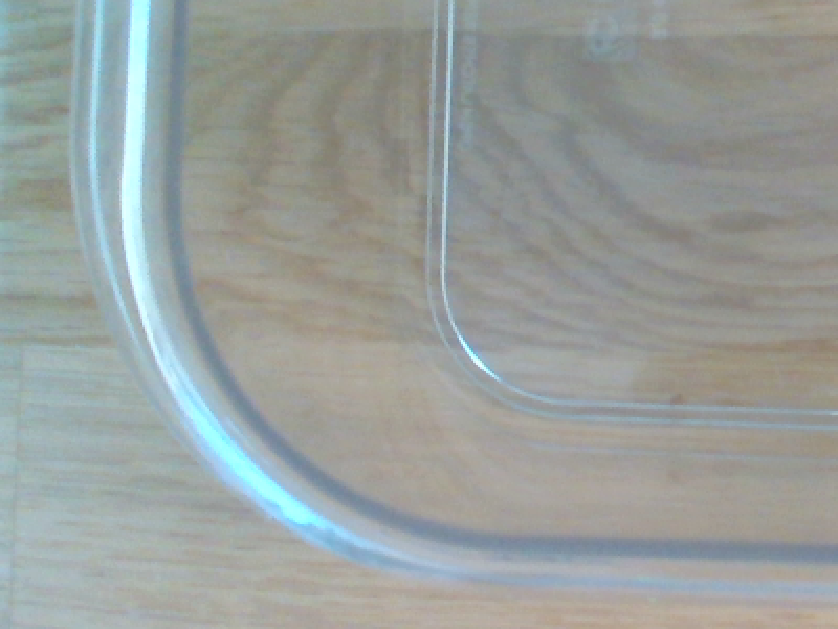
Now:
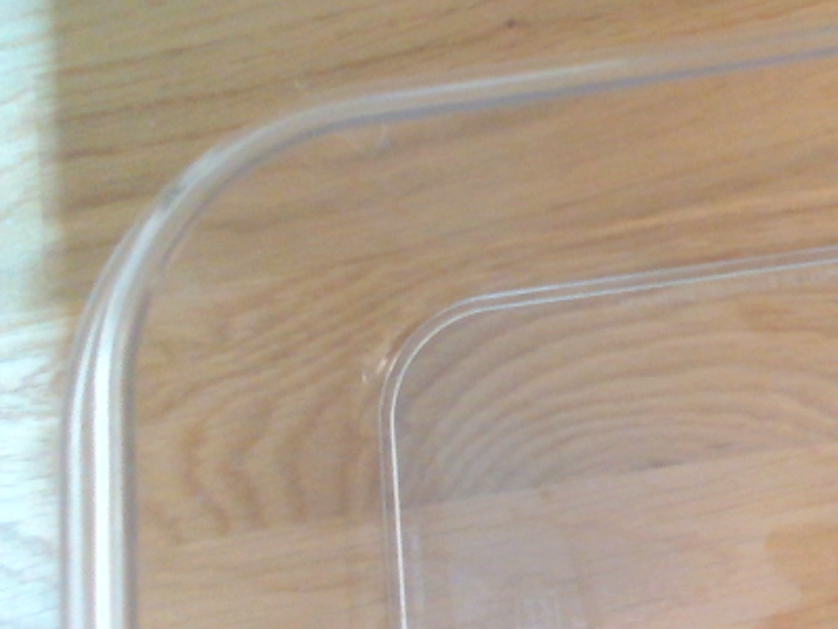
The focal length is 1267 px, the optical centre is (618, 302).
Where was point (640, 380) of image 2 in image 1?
out of view
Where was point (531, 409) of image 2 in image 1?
out of view
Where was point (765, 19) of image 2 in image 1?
out of view
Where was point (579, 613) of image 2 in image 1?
out of view
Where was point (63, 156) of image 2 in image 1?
out of view
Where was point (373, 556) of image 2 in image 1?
out of view
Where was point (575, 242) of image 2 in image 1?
out of view
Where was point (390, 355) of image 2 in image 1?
out of view
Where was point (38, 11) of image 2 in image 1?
out of view
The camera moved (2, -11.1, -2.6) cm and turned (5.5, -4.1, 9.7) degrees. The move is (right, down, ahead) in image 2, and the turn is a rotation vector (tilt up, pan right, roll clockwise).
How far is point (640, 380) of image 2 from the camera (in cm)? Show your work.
Same point in image 1: out of view, so can't triangulate
Depth: about 24.8 cm
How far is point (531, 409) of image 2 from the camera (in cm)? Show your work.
Same point in image 1: out of view, so can't triangulate
Depth: about 24.9 cm
